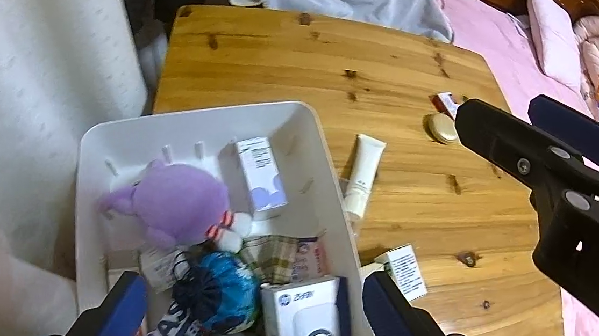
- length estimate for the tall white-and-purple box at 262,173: 8.4 cm
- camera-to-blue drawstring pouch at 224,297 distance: 26.0 cm
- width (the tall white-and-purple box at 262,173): 3.7 cm
